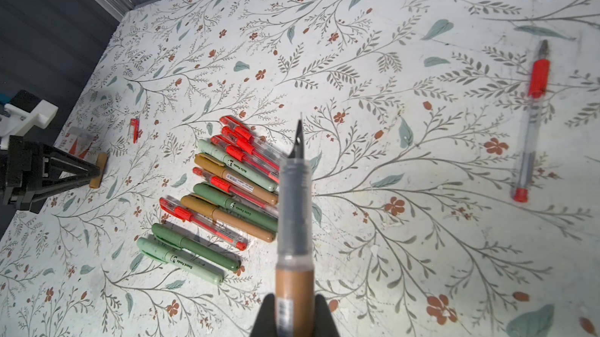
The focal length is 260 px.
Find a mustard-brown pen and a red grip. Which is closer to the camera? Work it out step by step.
Mustard-brown pen: pixel (191, 201), depth ≈ 30.4 cm
Red grip: pixel (541, 68), depth ≈ 20.5 cm
Compare the depths: 20.5 < 30.4
Answer: red grip
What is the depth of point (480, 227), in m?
0.190
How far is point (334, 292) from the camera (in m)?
0.215
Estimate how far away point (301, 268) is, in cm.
7.6
